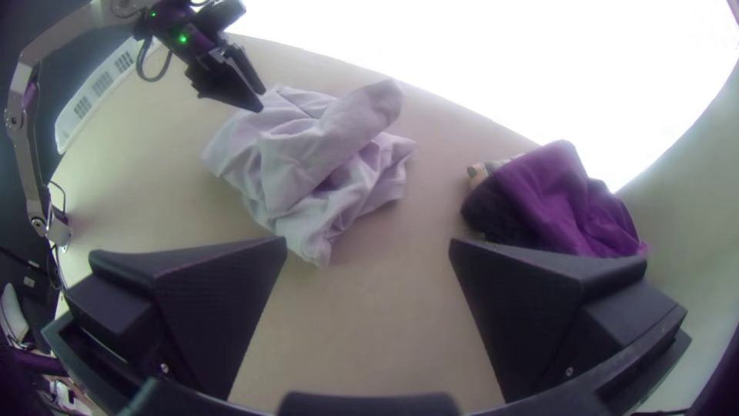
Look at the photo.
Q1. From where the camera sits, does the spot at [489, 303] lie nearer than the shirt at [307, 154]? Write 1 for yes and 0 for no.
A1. 1

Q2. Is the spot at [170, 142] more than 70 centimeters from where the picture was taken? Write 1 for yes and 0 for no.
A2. 0

